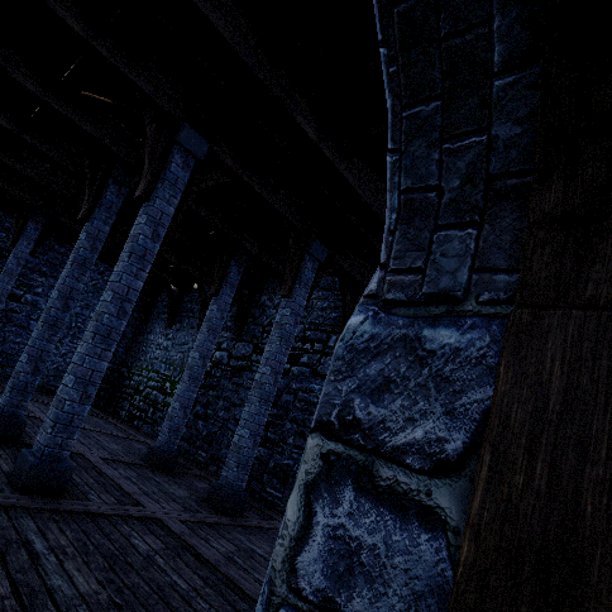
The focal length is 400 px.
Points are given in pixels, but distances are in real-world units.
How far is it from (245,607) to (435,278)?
386 cm

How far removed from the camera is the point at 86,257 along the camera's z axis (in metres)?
7.31

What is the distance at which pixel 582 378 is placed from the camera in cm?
113

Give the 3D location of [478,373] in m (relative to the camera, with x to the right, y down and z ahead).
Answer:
(0.54, 0.22, 1.31)

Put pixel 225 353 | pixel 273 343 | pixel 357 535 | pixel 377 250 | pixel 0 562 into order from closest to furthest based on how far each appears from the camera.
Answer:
pixel 357 535 < pixel 0 562 < pixel 273 343 < pixel 377 250 < pixel 225 353

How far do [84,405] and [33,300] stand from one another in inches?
457

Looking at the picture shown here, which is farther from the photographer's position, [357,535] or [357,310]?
[357,310]

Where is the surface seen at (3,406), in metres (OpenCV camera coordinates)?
(-5.12, 1.70, 6.35)

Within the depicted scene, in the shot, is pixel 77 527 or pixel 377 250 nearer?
pixel 77 527

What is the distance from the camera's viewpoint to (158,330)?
16.1 m

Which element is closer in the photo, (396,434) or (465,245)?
(396,434)

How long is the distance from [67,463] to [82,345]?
5.06 ft

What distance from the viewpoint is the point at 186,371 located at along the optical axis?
9219 mm

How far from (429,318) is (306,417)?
8107 mm

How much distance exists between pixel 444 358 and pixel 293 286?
6.80m

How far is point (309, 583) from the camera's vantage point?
4.36 ft

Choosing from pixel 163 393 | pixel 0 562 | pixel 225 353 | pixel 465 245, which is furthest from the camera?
pixel 163 393

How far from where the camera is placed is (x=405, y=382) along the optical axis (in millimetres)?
1444

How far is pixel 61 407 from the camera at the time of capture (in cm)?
487

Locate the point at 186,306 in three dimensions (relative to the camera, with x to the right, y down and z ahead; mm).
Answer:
(-4703, 54, 15516)

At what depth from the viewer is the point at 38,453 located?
4.70 meters

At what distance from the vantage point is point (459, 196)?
1581mm

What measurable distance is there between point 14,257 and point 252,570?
11451 mm
